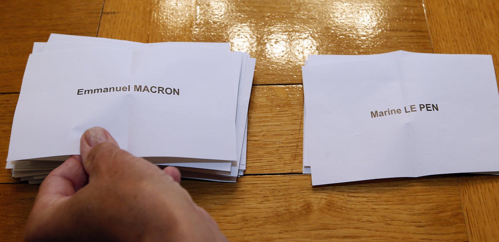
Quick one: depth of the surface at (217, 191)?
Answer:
31.5 cm.
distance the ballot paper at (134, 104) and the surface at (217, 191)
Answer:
7.9 cm.
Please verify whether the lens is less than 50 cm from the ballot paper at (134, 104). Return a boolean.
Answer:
True
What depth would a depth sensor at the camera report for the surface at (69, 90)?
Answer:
31.8 cm.
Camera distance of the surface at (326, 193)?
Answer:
31.4 cm.
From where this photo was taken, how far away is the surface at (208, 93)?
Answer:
32.2 cm.
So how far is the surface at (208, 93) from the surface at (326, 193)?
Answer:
10.3 cm.
